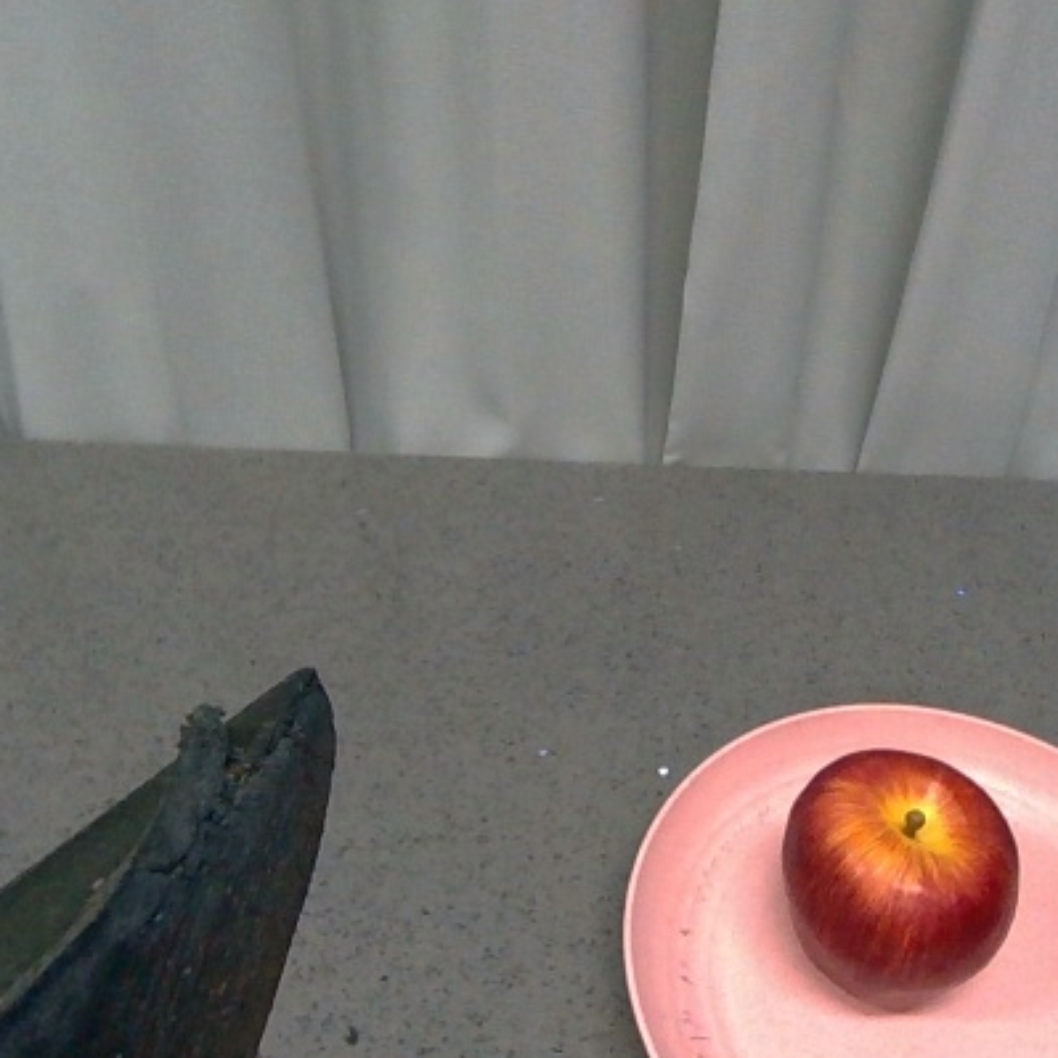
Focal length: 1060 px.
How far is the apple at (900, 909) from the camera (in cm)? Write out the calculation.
True span ≈ 8.4 cm
Opposite edges: (900, 751), (900, 1008)
Span in pixels = 1008 − 751 = 257 px
Depth = focal length × true span ÷ span in pixels = 1060 × 8.4 ÷ 257 = 34.6 cm
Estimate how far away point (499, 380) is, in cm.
65.8
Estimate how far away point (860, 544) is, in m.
0.622
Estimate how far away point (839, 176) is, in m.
0.590
